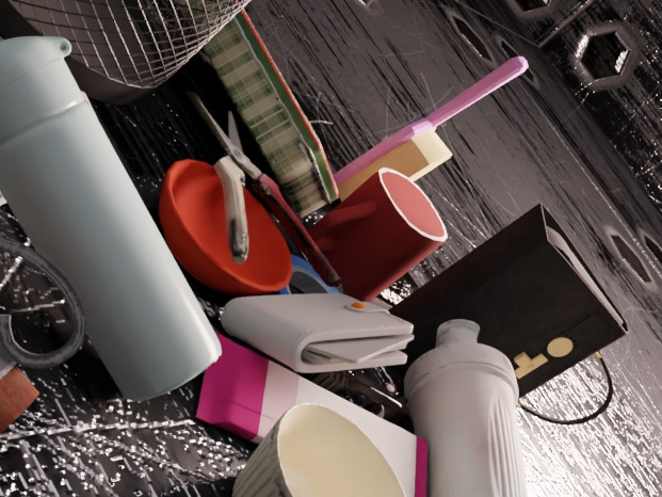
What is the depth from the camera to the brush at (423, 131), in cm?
94.7
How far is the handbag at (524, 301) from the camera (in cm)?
88.3
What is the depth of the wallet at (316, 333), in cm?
69.2
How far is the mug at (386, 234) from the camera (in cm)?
86.2
